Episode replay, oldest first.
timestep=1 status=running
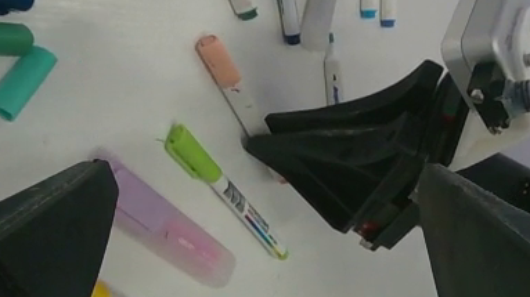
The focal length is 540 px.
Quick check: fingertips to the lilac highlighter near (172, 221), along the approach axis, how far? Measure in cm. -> It's 4.6 centimetres.
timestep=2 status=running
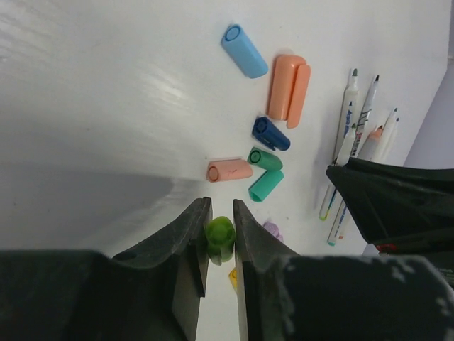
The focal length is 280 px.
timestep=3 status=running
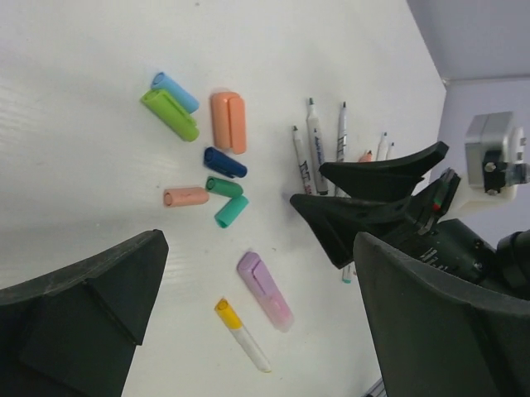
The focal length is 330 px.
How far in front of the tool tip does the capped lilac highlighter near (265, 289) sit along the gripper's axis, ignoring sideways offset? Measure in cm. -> 4.4 centimetres forward.
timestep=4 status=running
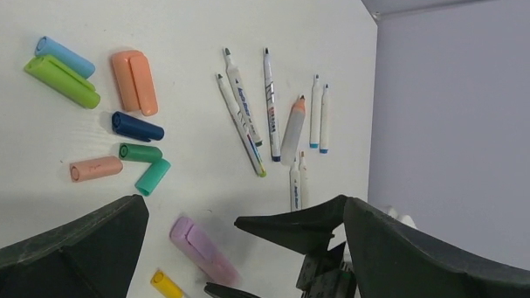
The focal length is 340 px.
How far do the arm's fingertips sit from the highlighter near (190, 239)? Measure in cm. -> The highlighter near (190, 239) is 15.1 centimetres away.
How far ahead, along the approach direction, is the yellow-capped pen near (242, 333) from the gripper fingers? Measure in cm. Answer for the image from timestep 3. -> Roughly 1.2 centimetres ahead of the tips.
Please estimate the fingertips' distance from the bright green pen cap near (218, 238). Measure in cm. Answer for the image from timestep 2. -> approx 3.1 centimetres
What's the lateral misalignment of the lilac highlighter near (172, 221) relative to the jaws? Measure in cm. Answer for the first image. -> That's 5.1 centimetres to the left.
